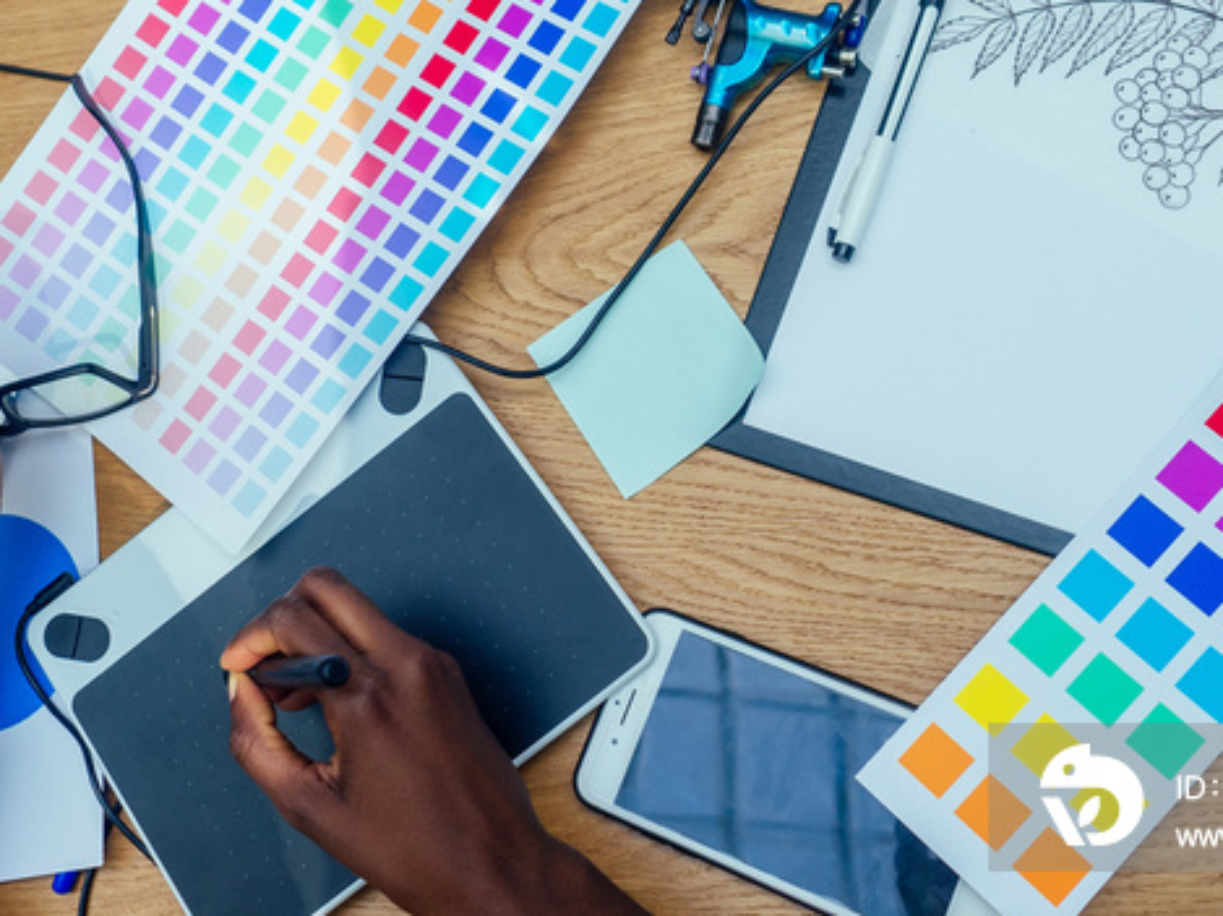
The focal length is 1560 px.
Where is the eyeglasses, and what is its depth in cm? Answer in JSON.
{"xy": [61, 382], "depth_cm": 54.5}
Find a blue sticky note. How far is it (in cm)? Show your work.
Pixel: (655, 369)
Endpoints: (603, 465), (707, 275)
Size in pixels = sqrt((707 - 603)**2 + (465 - 275)**2) = 217 px
Physical size ~ 7.3 cm
Depth = focal length * physical size / size in pixels = 1560 * 7.3 / 217 = 52.5 cm
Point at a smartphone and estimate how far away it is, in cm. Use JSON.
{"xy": [775, 789], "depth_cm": 50.7}
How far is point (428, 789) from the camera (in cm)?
47.6
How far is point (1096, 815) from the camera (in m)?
0.494
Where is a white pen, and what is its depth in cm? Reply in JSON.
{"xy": [895, 100], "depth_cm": 52.2}
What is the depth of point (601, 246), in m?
0.536
